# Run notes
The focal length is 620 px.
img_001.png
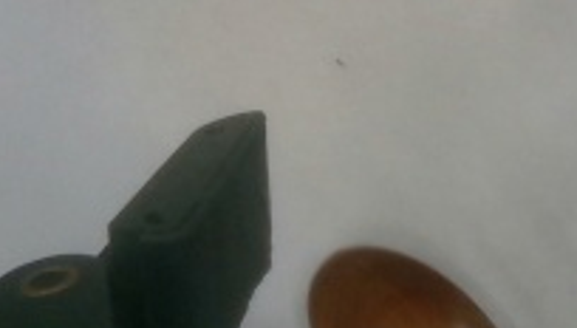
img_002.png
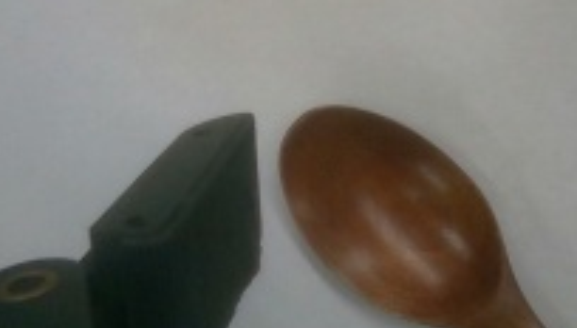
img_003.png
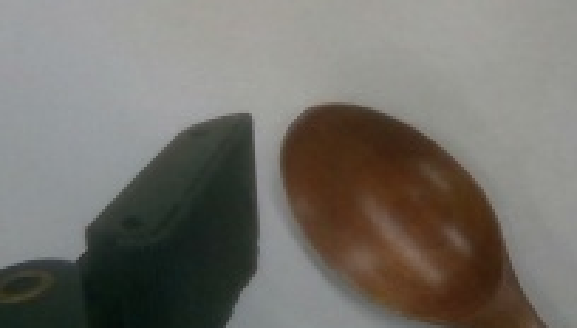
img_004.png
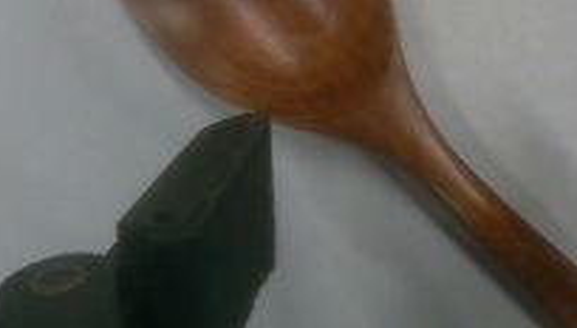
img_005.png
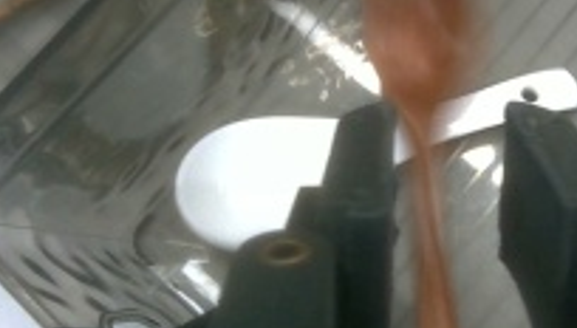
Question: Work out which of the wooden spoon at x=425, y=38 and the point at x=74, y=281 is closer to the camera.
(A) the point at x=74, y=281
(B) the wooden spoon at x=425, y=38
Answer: A

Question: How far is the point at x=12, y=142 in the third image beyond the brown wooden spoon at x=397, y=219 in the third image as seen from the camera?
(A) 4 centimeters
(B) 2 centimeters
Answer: A

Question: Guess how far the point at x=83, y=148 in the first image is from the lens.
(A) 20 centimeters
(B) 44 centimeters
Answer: A

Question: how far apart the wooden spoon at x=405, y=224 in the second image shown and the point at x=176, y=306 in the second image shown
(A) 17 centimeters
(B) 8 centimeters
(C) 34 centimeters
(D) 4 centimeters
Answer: B

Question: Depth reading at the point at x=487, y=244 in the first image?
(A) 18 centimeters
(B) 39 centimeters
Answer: A

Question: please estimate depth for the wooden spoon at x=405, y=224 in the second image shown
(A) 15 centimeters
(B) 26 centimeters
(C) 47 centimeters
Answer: A

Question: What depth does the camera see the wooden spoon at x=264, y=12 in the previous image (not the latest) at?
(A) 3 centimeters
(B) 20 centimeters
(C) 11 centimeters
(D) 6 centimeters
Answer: C

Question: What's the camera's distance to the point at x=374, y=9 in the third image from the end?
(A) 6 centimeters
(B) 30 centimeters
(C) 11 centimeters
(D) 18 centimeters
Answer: D

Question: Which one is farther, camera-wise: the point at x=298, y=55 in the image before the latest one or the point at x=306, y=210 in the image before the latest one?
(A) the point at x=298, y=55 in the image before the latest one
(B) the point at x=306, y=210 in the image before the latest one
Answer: B

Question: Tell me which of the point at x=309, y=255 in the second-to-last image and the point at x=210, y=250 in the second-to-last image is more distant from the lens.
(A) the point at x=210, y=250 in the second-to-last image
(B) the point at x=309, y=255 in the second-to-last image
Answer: B

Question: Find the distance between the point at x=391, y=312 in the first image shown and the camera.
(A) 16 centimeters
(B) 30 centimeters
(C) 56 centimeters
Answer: A

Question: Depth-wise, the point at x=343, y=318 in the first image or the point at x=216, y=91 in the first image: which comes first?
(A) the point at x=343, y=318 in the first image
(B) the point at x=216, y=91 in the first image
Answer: A

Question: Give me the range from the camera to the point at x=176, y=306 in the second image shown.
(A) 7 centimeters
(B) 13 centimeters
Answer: A

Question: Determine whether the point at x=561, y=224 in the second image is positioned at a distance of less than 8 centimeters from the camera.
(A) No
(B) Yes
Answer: A

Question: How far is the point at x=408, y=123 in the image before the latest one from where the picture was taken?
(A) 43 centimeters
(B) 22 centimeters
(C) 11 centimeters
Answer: C

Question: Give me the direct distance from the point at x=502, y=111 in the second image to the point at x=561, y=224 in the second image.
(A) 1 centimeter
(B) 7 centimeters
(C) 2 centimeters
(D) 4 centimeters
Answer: D

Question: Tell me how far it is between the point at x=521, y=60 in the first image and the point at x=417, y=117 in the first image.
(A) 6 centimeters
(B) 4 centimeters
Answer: B

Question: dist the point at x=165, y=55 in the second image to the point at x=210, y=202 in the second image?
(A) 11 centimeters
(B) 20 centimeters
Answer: A

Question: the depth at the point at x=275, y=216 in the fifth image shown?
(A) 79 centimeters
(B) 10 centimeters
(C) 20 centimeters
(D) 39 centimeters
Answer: C

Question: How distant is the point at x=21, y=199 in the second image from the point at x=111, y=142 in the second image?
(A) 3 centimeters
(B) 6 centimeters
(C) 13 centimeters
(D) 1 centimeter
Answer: A

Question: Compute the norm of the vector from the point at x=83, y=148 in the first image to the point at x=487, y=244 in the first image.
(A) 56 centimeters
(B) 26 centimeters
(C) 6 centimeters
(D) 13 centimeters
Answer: D

